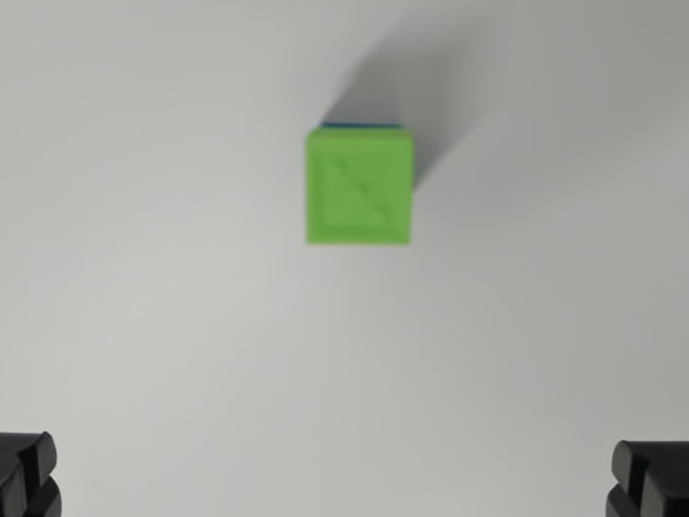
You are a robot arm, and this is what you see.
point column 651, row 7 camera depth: 42.5 centimetres.
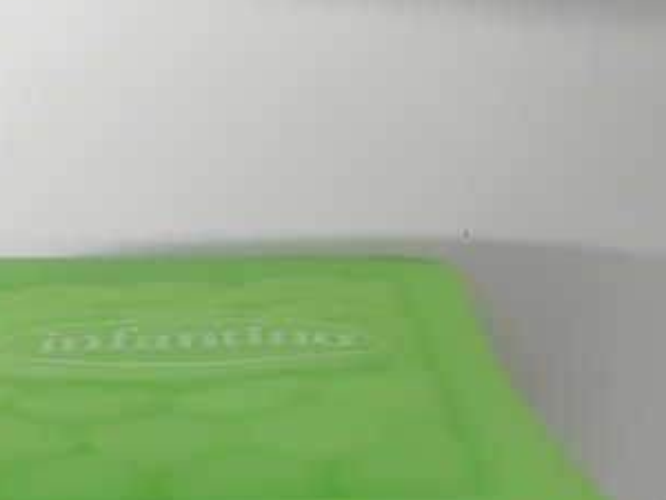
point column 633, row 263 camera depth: 12.2 centimetres.
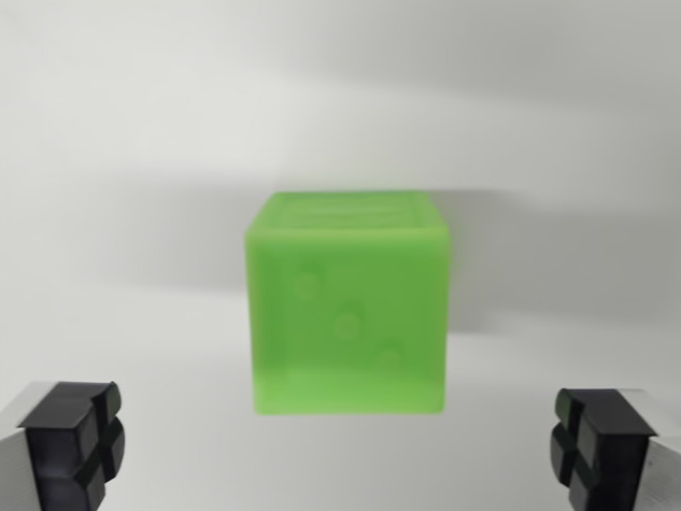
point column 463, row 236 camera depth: 19.9 centimetres.
